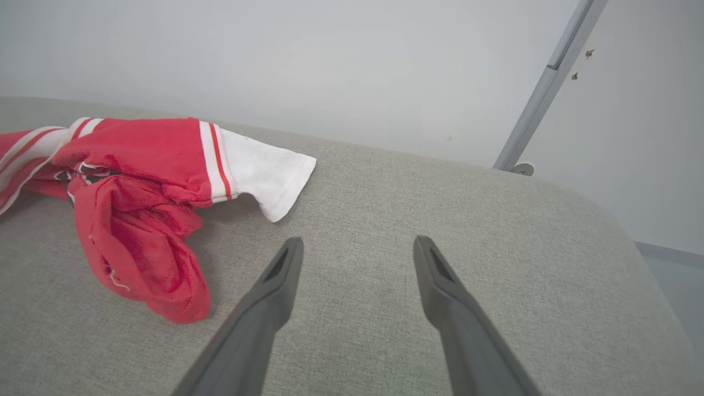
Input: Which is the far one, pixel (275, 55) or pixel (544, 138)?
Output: The more distant is pixel (544, 138).
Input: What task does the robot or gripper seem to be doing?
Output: It seems to be about to pick up or handle a crumpled piece of clothing, perhaps to fold it.
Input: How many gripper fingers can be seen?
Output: Two fingers.
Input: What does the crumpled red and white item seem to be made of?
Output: It seems to be made of soft fabric.
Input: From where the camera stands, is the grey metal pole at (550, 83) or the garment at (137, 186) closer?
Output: The garment is closest.
